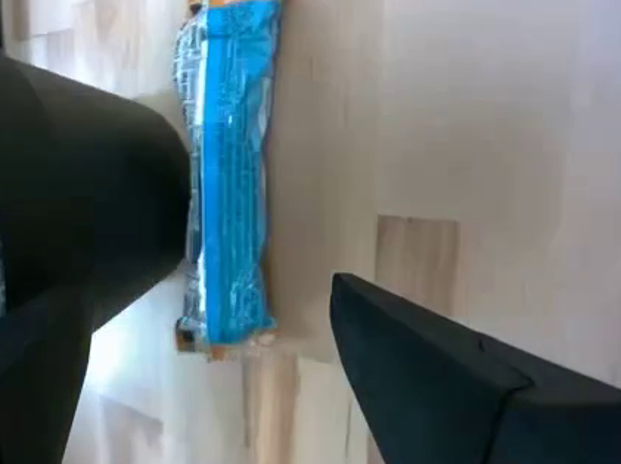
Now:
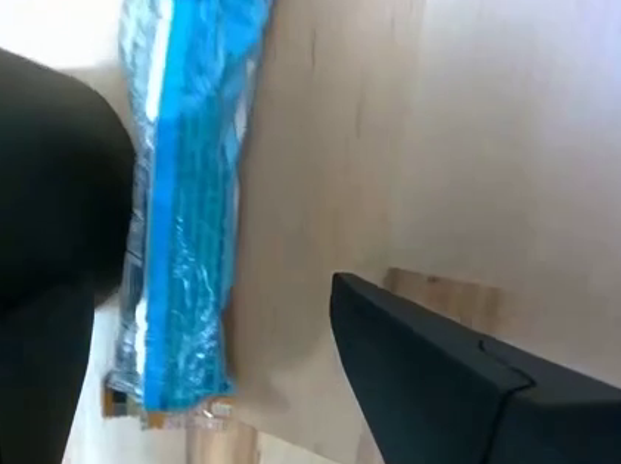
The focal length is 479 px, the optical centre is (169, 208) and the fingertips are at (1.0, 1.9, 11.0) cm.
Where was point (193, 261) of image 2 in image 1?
[235, 221]
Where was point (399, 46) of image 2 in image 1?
[368, 58]
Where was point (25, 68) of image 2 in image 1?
[110, 100]
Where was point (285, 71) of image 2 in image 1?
[291, 80]
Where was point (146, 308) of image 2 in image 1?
[205, 261]
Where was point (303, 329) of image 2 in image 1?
[322, 270]
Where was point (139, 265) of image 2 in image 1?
[197, 229]
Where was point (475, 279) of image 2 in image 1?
[441, 217]
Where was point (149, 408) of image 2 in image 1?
[212, 340]
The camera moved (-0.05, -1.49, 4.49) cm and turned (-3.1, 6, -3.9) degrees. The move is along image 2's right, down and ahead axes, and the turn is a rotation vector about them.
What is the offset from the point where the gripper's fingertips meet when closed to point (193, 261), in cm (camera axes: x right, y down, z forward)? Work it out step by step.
In image 1: (235, 221)
Lens distortion: small
Without the rotation = (235, 221) rotated by (3.1, -6, 3.9) degrees = (184, 198)
Disparity in y = 198 - 261 = -63 px
Pixels from centre = 198 - 208 = -10 px
Depth = (focal length * move down - pixels from centre * move ahead) / disparity = (479 * (-1.49) - (-10) * 4.49) / (-63) = (-713.71 - (-44.9)) / (-63) = -668.81 / (-63) = 10.6 cm
Right of the camera = (x - centre x) * depth / focal length = (193 - 169) * 10.6 / 479 = 0.5 cm
Down from the camera = (y - centre y) * depth / focal length = (261 - 208) * 10.6 / 479 = 1.2 cm
Offset = (right, down, depth) - fingertips = (0.5, 1.2, 10.6) - (1.0, 1.9, 11.0) = (-0.5, -0.7, -0.4) cm
Between the fingers? yes
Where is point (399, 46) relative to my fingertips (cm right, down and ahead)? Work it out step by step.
In image 1: (368, 58)
Lens distortion: small
Without the rotation = (368, 58) rotated by (3.1, -6, 3.9) degrees = (325, 47)
Disparity in x = 325 - 399 = -74 px
Pixels from centre = 325 - 169 = 156 px
Depth = (focal length * move right - pixels from centre * move ahead) / disparity = (479 * (-0.05) - 156 * 4.49) / (-74) = (-23.95 - 700.44) / (-74) = -724.39 / (-74) = 9.8 cm
Right of the camera = (x - centre x) * depth / focal length = (399 - 169) * 9.8 / 479 = 4.7 cm
Down from the camera = (y - centre y) * depth / focal length = (46 - 208) * 9.8 / 479 = -3.3 cm
Offset = (right, down, depth) - fingertips = (4.7, -3.3, 9.8) - (1.0, 1.9, 11.0) = (3.7, -5.2, -1.2) cm
Between the fingers? no
